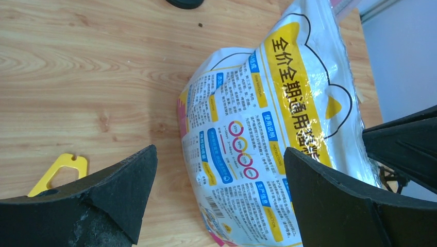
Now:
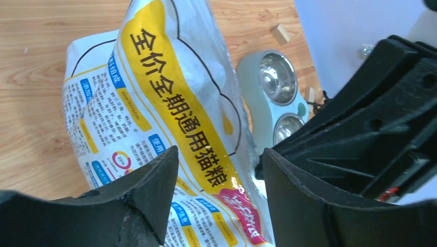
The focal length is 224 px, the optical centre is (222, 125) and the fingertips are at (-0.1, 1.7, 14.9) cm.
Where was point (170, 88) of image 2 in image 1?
[293, 75]
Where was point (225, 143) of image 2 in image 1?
[322, 126]
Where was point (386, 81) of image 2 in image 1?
out of view
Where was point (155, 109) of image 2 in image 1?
[275, 91]
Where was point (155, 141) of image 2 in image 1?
[267, 117]
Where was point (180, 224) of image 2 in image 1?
[260, 203]
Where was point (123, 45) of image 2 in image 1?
[265, 45]
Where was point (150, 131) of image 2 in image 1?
[265, 108]
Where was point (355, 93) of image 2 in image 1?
out of view
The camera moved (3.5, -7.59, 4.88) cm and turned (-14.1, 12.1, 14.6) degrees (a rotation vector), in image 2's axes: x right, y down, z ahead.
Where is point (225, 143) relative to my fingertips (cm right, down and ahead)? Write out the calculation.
Same point in image 1: (322, 126)
Lens distortion: small
Corrected for the turn = (322, 126) rotated by (14.1, -12.1, -14.6) degrees = (263, 53)
Disparity in y = 53 - 143 = -90 px
Pixels from centre = 53 - 125 = -72 px
Depth = (focal length × move down - pixels from centre × move ahead) / disparity = (224 × (-7.59) - (-72) × 4.88) / (-90) = (-1700.16 - (-351.36)) / (-90) = -1348.8 / (-90) = 15.0 cm
Right of the camera = (x - centre x) × depth / focal length = (225 - 222) × 15.0 / 224 = 0.2 cm
Down from the camera = (y - centre y) × depth / focal length = (143 - 125) × 15.0 / 224 = 1.2 cm
Offset = (right, down, depth) - fingertips = (0.2, 1.2, 15.0) - (-0.1, 1.7, 14.9) = (0.3, -0.5, 0.1) cm
Would the fingertips close on that exact spot? yes
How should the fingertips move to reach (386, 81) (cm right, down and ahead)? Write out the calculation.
Same point in image 1: out of view, so can't triangulate
Depth by eye ≈ 13.3 cm
Right of the camera ≈ 9.9 cm
Down from the camera ≈ -2.7 cm
Offset = (right, down, depth) - fingertips = (9.9, -2.7, 13.3) - (-0.1, 1.7, 14.9) = (10.0, -4.4, -1.6) cm
Would the fingertips close on that exact spot? no
